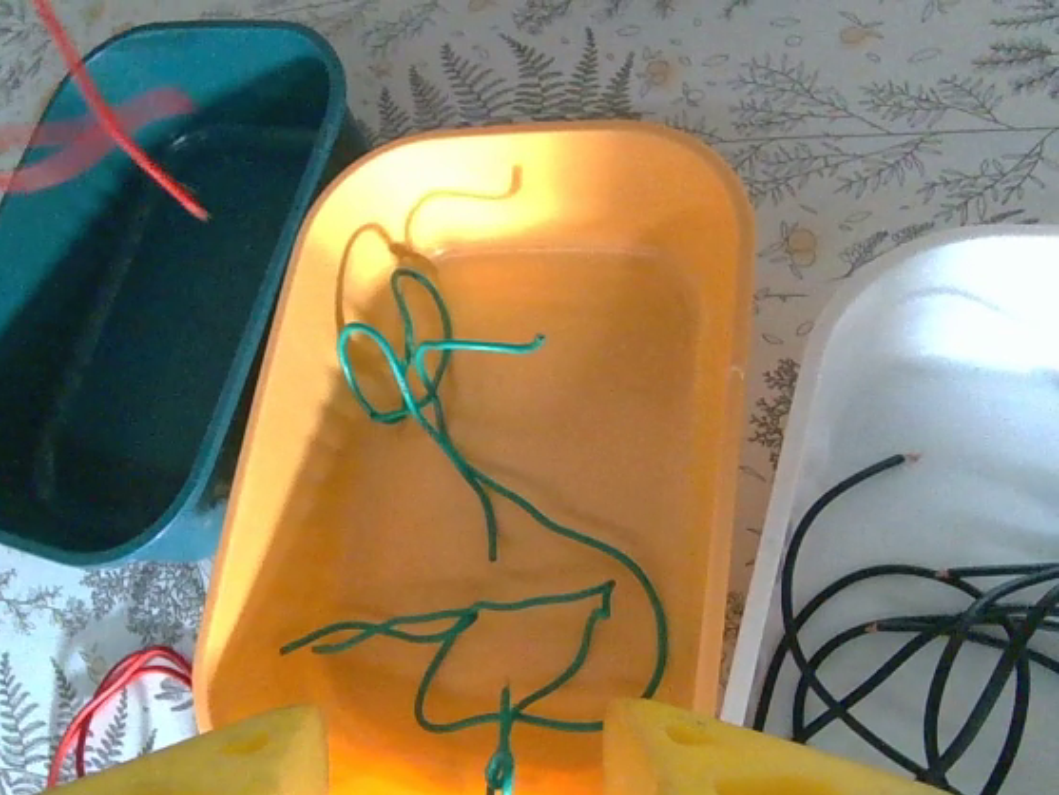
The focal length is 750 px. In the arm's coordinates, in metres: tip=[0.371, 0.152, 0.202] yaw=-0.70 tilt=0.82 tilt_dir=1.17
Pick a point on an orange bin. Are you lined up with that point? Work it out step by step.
Orange bin: at (251, 552)
Spot straight below the gripper: (622, 722)
Gap right in the picture ≈ -0.118 m
Gap up in the picture ≈ 0.058 m
Picture right, in the arm's axes = (cos(yaw), sin(yaw)) = (cos(-0.70), sin(-0.70)) = (0.765, -0.644)
Picture up, in the arm's axes = (-sin(yaw), cos(yaw)) = (0.644, 0.765)
Move = gap right × picture right + gap up × picture up = -0.118 × (0.765, -0.644) + 0.058 × (0.644, 0.765) = (-0.053, 0.120) m
Goal = tip + move = (0.371, 0.152) + (-0.053, 0.120) = (0.318, 0.272) m
Distance to move = √((-0.053)² + 0.120²) = 0.131 m
Lined up (within 0.02 m)? 0.131 ≥ 0.02, so no
